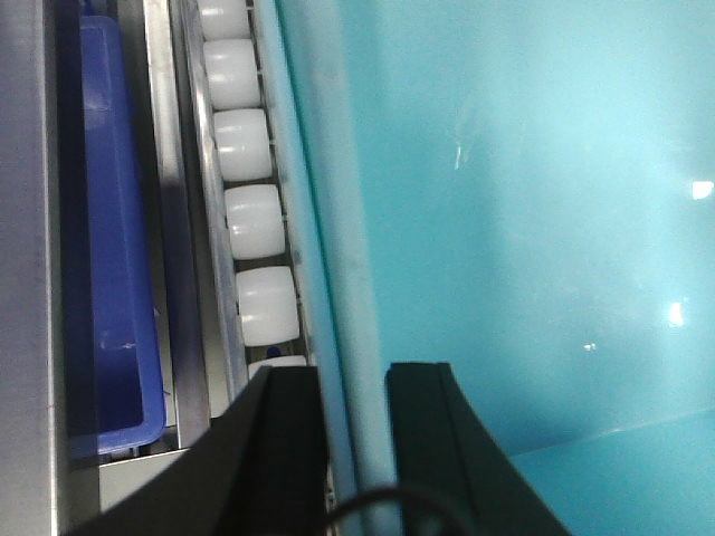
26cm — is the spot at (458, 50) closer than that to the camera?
Yes.
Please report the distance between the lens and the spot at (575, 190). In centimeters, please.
~20.7cm.
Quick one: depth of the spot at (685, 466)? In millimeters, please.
~203mm.
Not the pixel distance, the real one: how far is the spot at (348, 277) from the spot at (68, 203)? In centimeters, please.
~17.4cm.
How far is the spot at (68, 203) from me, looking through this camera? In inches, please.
~9.1in.
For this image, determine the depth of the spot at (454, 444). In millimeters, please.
~83mm.
